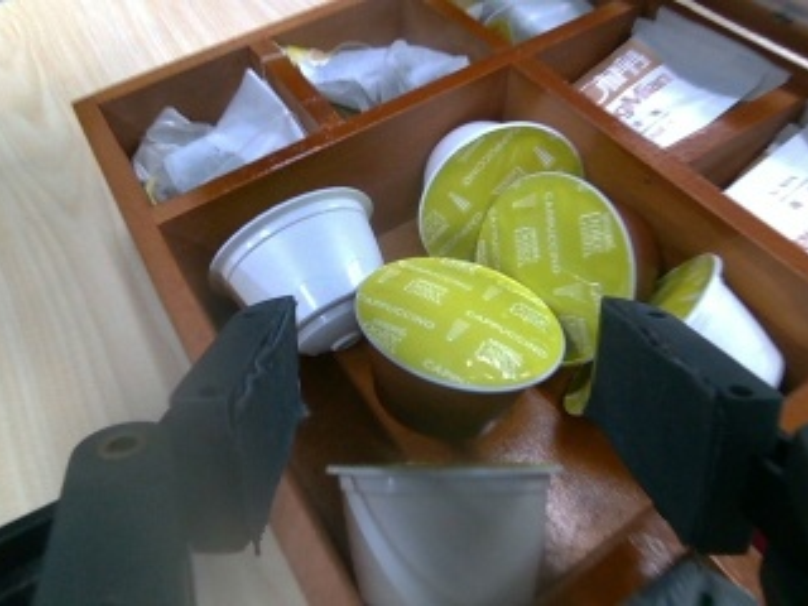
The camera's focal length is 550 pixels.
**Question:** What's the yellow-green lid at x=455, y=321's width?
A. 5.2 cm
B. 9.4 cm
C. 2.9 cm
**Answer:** A. 5.2 cm

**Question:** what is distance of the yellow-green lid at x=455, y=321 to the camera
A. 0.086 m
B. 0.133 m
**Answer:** B. 0.133 m

